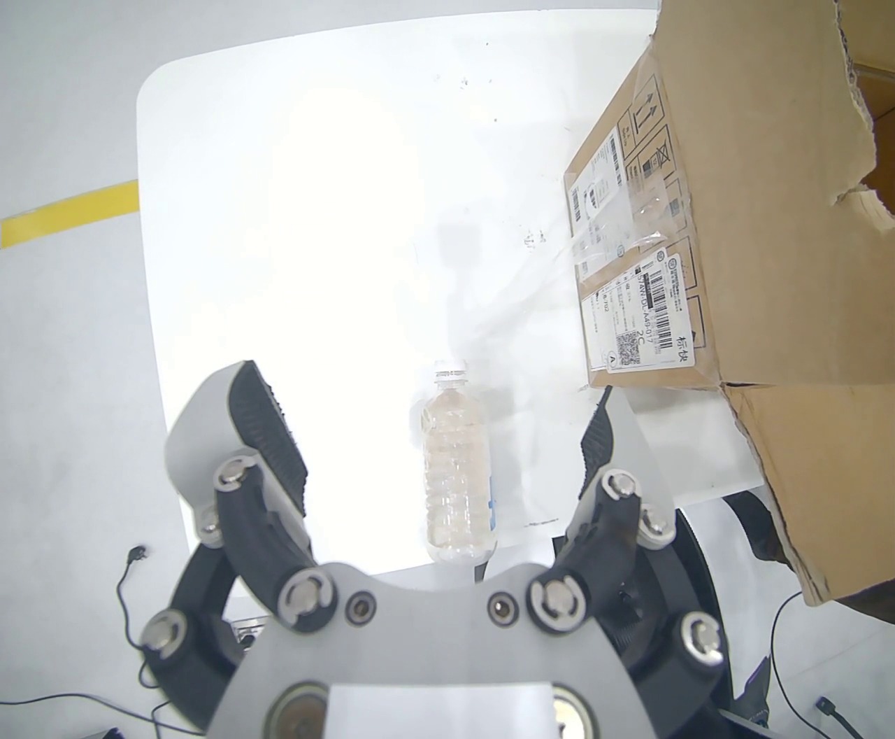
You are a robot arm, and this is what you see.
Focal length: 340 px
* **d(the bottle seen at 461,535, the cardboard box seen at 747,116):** 319 millimetres
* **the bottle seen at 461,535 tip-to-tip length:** 172 millimetres
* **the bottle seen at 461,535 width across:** 56 millimetres
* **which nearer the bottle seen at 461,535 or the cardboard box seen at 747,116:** the cardboard box
